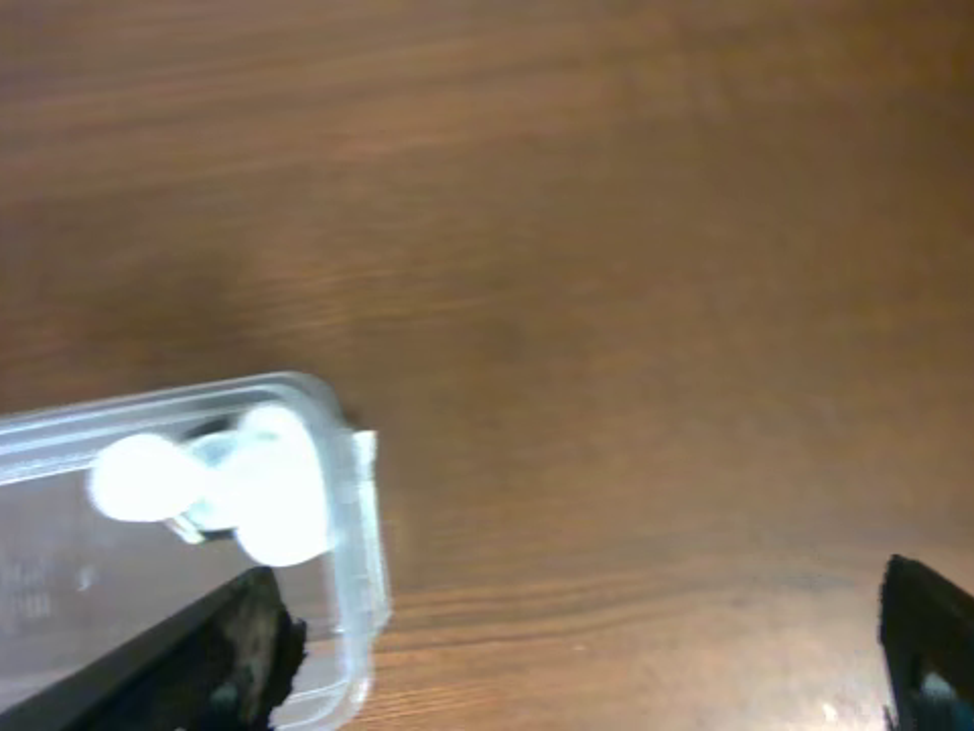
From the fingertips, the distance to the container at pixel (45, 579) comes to 35.8cm.
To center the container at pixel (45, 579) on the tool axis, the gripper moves 26.0cm to the left and 16.6cm down.
